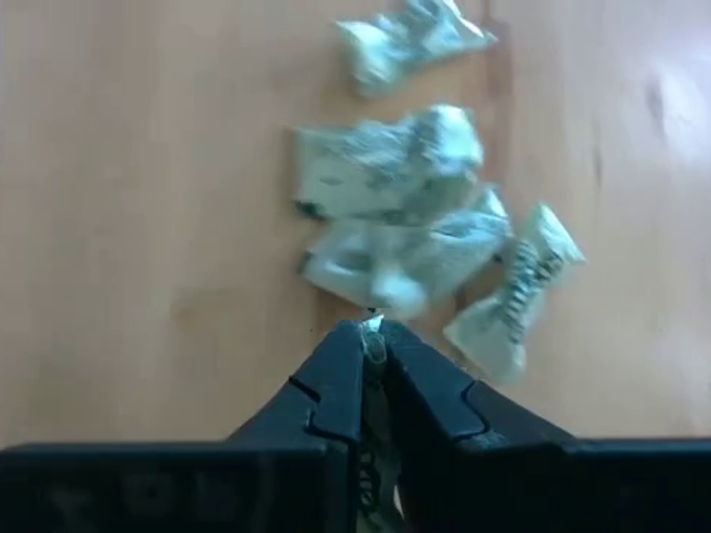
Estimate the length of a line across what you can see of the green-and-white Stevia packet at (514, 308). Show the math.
Real size: about 4.9 cm
Endpoints: (475, 361), (569, 237)
Apparent size = sqrt((569 - 475)^2 + (361 - 237)^2) = 156 px
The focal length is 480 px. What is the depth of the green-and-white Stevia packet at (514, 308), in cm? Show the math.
Depth = focal length * real size / apparent size = 480 * 4.9 / 156 = 15.1 cm
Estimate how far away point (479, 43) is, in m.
0.164
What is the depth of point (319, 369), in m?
0.079
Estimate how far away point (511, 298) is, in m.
0.142
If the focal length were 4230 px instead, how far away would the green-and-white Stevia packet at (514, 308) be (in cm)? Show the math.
Depth = focal length * real size / apparent size = 4230 * 4.9 / 156 = 132.9 cm
